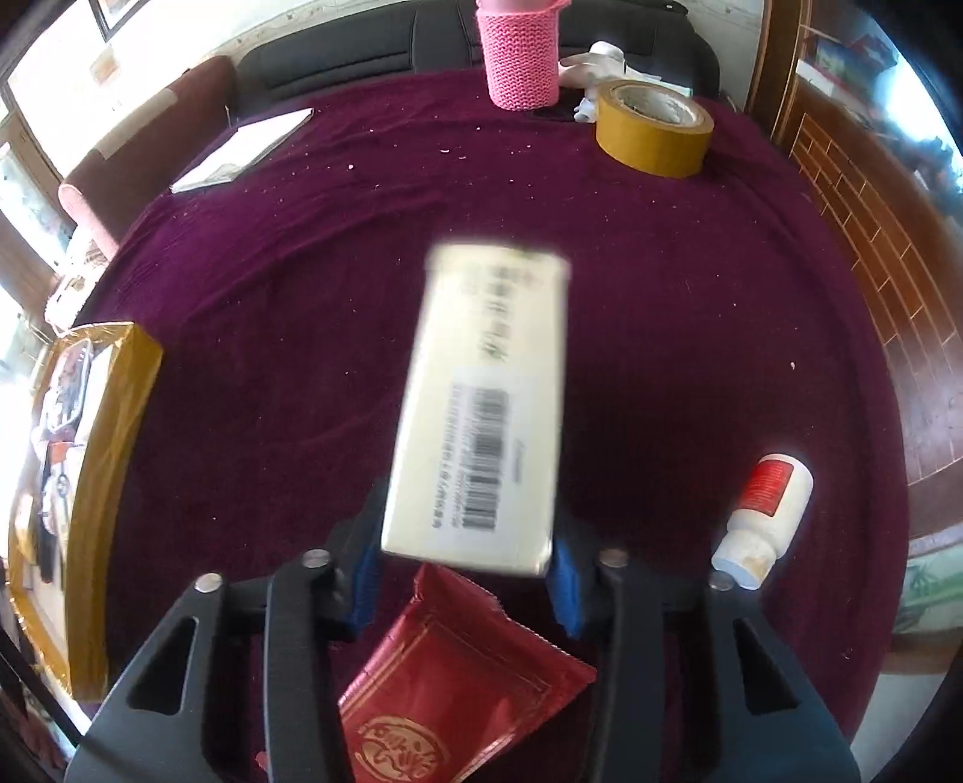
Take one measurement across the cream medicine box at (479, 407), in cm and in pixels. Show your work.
Actual size ≈ 4.4 cm
Edge pixels: (405, 396), (561, 419)
Size in pixels = √((561 − 405)² + (419 − 396)²) = 158 px
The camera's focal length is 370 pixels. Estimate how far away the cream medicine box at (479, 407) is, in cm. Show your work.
Distance from the camera = focal length × actual size ÷ size in pixels = 370 × 4.4 ÷ 158 = 10.3 cm
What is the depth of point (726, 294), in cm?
18.1
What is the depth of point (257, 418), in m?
0.186
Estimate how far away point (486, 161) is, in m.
0.258
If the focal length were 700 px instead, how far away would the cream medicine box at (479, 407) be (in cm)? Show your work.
Distance from the camera = focal length × actual size ÷ size in pixels = 700 × 4.4 ÷ 158 = 19.5 cm
